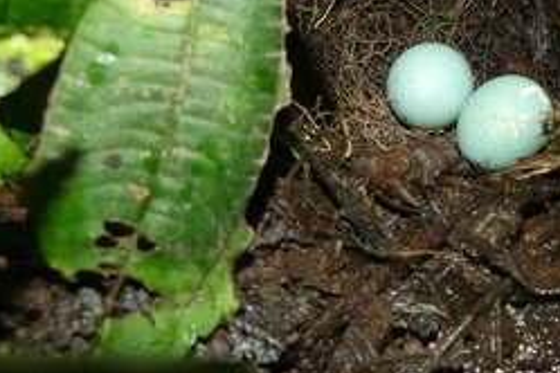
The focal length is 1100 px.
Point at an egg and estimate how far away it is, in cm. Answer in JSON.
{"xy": [504, 122], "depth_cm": 32.9}
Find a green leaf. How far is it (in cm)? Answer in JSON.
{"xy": [185, 55], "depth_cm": 26.1}
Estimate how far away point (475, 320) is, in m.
0.292
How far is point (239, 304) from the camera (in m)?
0.280
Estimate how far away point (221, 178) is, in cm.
26.5
